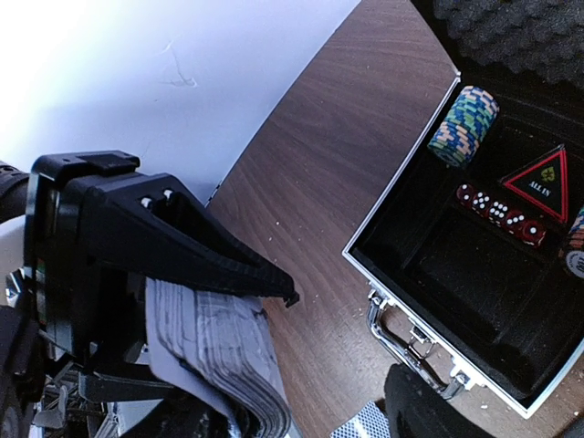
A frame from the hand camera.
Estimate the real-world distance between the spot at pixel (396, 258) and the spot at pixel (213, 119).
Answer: 0.437 meters.
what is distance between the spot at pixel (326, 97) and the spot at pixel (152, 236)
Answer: 0.402 meters.
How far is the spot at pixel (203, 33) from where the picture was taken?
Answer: 0.451 meters.
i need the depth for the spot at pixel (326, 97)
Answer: 0.433 meters.
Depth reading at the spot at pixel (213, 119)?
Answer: 0.546 meters.
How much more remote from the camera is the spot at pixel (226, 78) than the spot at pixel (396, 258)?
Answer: 0.263 meters.
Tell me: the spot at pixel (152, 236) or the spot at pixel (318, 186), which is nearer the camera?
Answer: The spot at pixel (152, 236).
